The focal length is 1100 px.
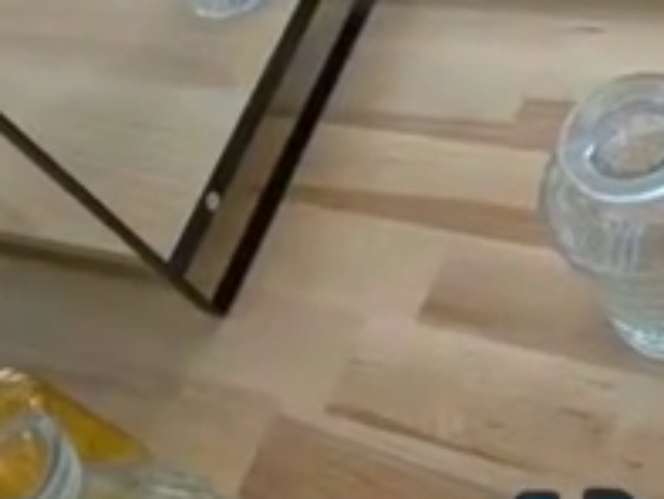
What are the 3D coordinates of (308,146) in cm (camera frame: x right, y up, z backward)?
(-0.9, 4.7, -52.2)

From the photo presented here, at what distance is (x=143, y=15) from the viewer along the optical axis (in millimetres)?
549

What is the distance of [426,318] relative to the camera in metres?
0.443

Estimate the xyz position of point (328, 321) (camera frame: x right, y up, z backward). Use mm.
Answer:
(0, -31, -464)

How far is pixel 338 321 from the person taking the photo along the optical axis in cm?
46.1

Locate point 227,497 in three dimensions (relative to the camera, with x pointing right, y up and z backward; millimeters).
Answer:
(-41, -100, -440)

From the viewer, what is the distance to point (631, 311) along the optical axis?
0.358 metres

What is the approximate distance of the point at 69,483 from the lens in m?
0.368

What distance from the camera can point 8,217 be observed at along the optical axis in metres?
0.516

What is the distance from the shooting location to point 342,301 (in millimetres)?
466

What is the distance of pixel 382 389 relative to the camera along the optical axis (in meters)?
0.434

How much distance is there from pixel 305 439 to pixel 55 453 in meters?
0.105

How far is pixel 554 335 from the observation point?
1.351 ft
